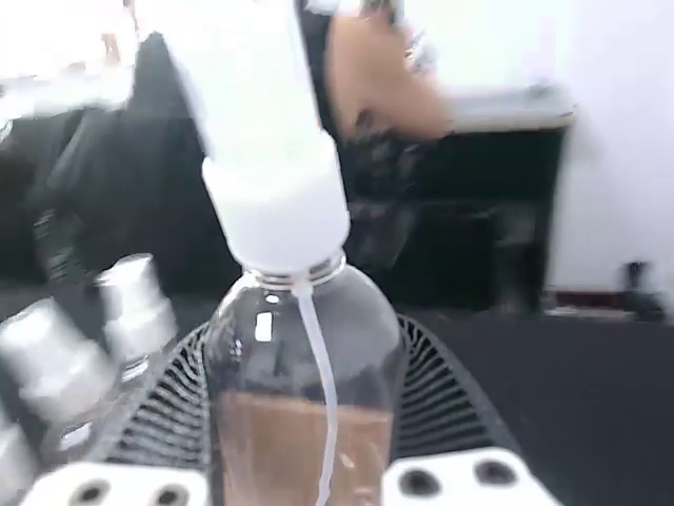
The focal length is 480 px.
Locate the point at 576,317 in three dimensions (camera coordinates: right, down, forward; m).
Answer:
(0.186, 0.052, 0.360)

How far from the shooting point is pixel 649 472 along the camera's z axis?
244mm

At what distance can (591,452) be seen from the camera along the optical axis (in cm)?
26.1

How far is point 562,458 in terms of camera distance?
10.26 inches

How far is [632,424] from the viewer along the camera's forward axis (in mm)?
272

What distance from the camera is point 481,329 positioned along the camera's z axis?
0.365 metres

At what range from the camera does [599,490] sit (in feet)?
0.790

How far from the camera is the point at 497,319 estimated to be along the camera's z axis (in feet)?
1.221

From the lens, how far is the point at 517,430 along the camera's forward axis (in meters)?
0.281

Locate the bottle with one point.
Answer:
(299, 401)
